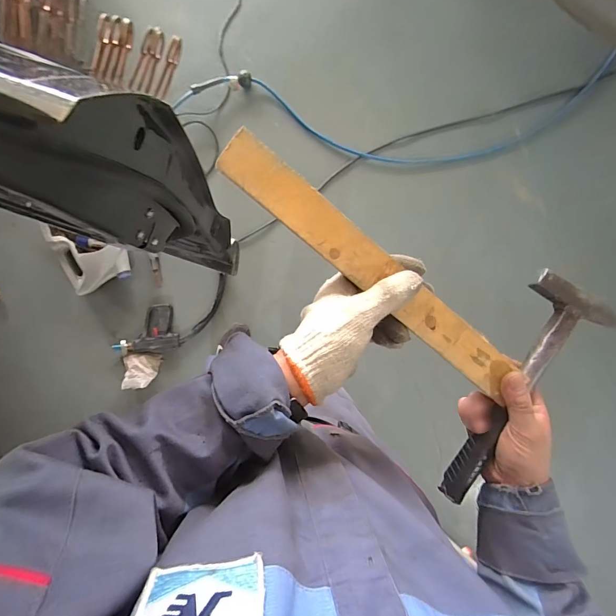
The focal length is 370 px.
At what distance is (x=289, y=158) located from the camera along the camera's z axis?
5.217 ft

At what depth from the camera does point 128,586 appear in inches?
7.59

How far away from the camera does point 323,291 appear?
347 millimetres

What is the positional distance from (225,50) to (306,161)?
0.583 meters

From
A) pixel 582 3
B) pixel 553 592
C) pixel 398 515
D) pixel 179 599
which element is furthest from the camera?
pixel 582 3

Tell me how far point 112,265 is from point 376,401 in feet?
3.986

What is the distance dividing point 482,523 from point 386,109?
5.336 ft

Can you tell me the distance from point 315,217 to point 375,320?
3.98 inches

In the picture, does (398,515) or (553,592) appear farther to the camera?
(553,592)

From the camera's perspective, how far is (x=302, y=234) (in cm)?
32.1

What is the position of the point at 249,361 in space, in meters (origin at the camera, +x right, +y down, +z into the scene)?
(-0.048, 0.044, 0.307)

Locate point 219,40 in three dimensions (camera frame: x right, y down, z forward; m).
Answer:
(-0.359, -1.089, 1.529)

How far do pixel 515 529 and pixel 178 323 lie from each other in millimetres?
1358

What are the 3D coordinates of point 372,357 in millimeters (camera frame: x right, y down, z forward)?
(287, 220, 1656)

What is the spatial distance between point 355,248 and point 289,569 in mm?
238

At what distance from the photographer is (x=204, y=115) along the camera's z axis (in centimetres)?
151.6

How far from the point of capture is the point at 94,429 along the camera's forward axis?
0.279 meters

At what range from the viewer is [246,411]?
0.284 meters

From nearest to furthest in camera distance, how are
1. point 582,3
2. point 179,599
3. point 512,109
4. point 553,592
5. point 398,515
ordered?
1. point 179,599
2. point 398,515
3. point 553,592
4. point 582,3
5. point 512,109

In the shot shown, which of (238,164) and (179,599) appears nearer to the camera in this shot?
(179,599)

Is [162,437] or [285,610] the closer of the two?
[285,610]

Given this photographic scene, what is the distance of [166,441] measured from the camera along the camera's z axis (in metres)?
0.282

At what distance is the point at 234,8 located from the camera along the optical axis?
152.1 cm
